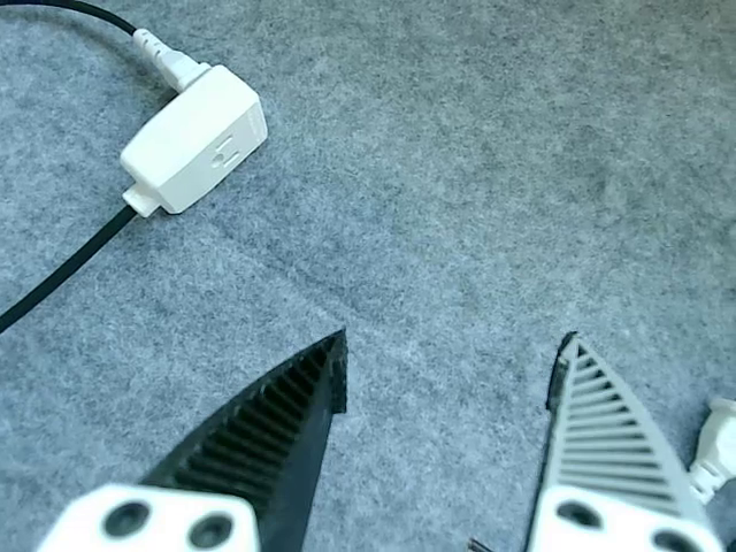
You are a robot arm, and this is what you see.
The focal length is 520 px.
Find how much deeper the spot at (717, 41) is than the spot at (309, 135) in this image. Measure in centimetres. 3.5 cm, approximately.
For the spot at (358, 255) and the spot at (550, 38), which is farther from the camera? The spot at (550, 38) is the more distant one.
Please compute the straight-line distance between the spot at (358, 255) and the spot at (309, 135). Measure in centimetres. About 5.4 cm, straight-line.
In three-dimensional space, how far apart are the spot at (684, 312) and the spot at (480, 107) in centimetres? Close to 11.5 cm.
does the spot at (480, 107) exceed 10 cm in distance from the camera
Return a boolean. true
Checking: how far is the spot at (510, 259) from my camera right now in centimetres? About 20.1 cm from the camera.
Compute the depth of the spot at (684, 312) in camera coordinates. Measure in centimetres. The spot at (684, 312) sits about 20.2 cm away.
